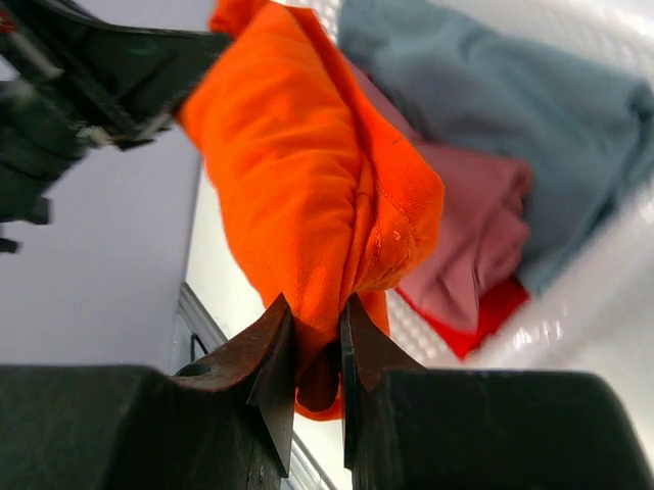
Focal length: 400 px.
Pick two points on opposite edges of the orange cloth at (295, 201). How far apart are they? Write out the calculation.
Actual span ≈ 7.9 cm
Edges: (225, 231), (415, 151)
Span in the image = √((415 − 225)² + (231 − 151)²) = 206 px
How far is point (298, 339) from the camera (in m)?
0.116
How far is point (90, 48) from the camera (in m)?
0.241
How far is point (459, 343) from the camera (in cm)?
30.5
